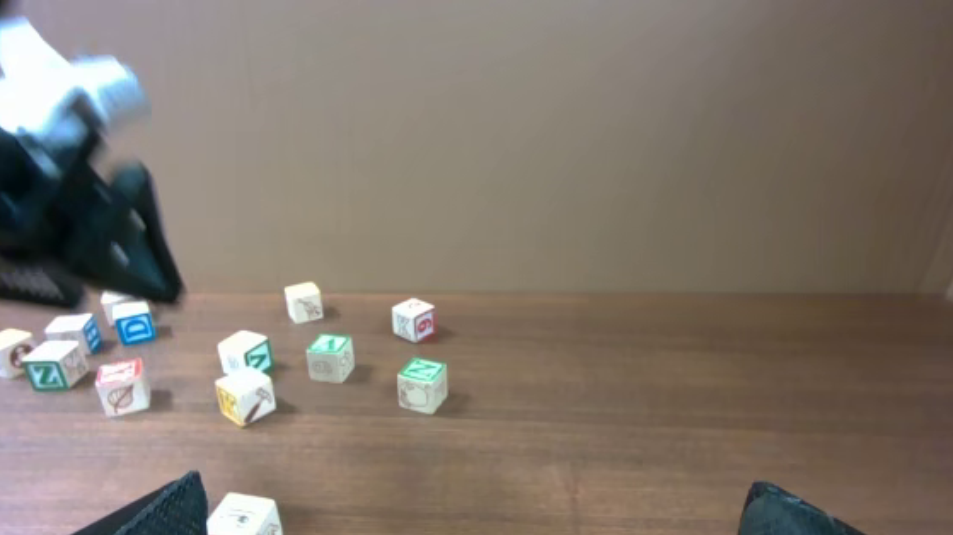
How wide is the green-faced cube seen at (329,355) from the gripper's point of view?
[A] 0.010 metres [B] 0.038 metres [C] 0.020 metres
B
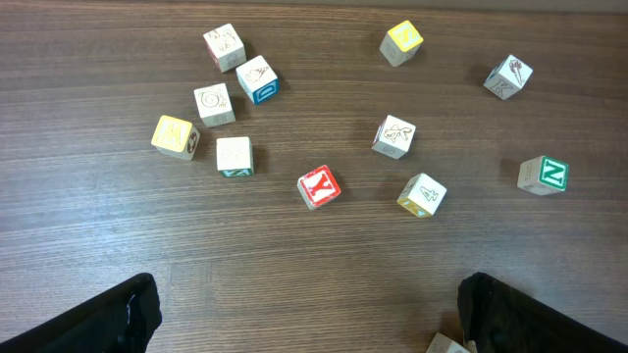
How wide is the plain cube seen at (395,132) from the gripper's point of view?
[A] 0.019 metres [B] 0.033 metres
B
